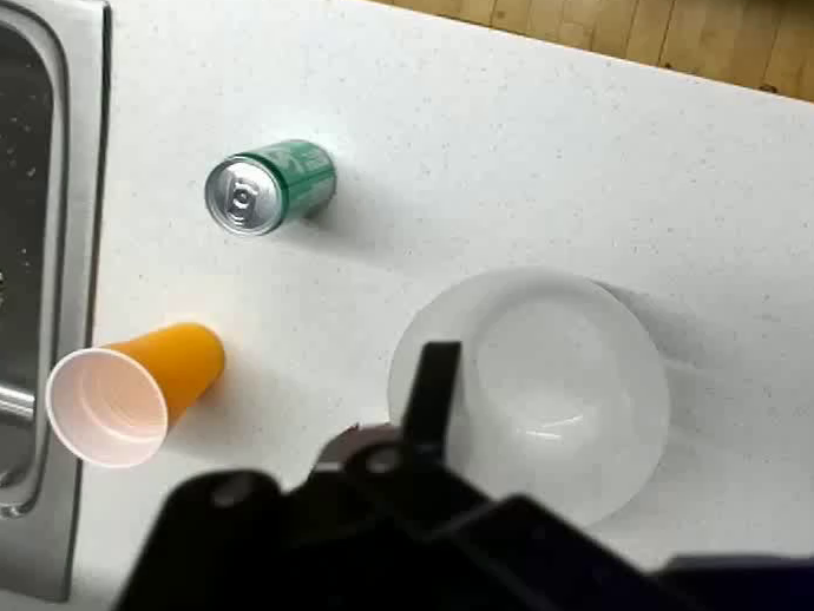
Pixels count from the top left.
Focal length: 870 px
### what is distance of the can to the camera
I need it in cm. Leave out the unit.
56.8

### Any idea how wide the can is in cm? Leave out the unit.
5.3

